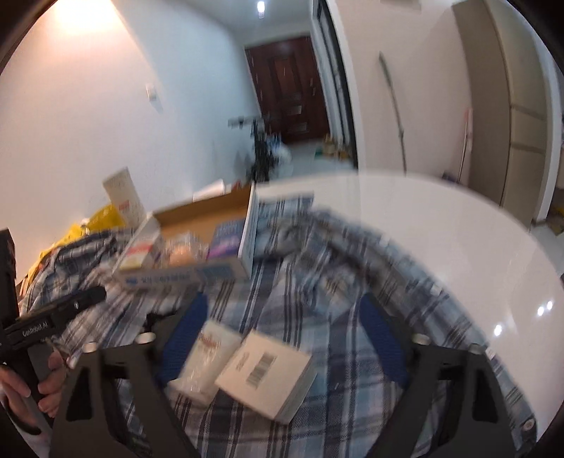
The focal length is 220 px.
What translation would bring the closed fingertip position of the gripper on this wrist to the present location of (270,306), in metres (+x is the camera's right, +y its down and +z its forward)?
(-0.012, 0.031, 0.069)

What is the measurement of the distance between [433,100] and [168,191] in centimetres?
188.4

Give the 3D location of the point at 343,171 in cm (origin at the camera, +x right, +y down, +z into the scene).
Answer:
(72.9, -75.0, 239.4)

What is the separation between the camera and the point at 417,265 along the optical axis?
0.204 metres

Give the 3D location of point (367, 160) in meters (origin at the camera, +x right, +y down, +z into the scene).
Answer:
(0.598, -0.521, 1.352)

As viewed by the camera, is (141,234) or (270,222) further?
(141,234)

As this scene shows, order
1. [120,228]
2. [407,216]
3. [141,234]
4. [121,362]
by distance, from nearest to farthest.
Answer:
[121,362] < [407,216] < [141,234] < [120,228]

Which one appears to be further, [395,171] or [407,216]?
[395,171]

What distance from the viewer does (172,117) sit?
1.239 metres

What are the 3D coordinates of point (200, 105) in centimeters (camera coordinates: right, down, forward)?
(-73.0, -116.8, 159.7)

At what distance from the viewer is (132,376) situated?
0.152 feet

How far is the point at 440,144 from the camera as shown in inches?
45.17

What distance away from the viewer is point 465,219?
258 millimetres

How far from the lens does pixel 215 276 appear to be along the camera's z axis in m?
0.263

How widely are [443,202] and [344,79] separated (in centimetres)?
222.4

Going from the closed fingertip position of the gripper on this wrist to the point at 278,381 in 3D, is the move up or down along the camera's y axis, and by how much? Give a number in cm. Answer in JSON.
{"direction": "down", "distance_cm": 5.4}

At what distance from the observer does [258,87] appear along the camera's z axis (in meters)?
3.289

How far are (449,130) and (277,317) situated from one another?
1.719m

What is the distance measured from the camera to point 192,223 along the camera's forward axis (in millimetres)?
401

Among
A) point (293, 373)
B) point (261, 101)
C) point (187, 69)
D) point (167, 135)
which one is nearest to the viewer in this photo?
point (293, 373)

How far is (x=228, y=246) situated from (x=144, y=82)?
1.408 meters

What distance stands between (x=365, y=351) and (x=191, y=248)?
24.2cm

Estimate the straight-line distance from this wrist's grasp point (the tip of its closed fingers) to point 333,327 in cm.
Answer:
8.3

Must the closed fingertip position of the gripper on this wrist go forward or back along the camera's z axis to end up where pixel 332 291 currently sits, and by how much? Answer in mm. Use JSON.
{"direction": "forward", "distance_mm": 78}

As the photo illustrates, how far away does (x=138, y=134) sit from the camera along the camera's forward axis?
0.943 metres

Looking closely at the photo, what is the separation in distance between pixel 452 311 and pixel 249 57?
172.14 inches

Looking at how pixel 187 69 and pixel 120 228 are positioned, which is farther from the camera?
pixel 187 69
